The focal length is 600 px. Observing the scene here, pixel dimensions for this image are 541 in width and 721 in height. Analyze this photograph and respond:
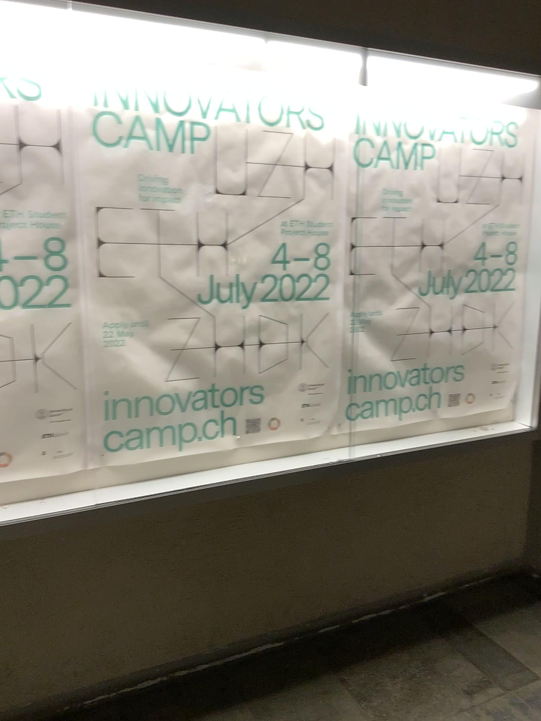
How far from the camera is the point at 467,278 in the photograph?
7.91ft

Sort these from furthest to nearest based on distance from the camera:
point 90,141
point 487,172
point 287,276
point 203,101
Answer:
point 487,172
point 287,276
point 203,101
point 90,141

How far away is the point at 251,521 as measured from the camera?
87.6 inches

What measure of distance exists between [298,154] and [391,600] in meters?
1.86

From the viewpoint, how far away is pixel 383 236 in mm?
2211

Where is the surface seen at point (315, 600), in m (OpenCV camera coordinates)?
(0.19, 0.99, 2.41)

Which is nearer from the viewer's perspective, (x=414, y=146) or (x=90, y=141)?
(x=90, y=141)

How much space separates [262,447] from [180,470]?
1.00 ft

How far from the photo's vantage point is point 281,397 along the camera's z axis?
215 cm

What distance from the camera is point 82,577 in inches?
77.8

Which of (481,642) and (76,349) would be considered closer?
(76,349)

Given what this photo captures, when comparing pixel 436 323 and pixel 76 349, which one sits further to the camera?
pixel 436 323

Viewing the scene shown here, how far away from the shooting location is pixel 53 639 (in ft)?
6.48

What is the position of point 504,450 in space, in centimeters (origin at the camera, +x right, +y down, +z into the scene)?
(107, 45, 273)

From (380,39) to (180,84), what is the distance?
72 centimetres

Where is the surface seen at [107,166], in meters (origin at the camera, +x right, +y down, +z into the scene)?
(-0.47, -0.55, 1.76)

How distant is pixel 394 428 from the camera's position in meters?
2.39

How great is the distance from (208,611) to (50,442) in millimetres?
892

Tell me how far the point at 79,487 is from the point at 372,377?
1.12 meters

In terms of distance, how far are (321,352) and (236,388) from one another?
346mm

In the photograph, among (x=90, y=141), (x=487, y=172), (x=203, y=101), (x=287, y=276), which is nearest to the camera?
(x=90, y=141)

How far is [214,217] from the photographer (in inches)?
76.1

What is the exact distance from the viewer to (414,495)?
8.34ft
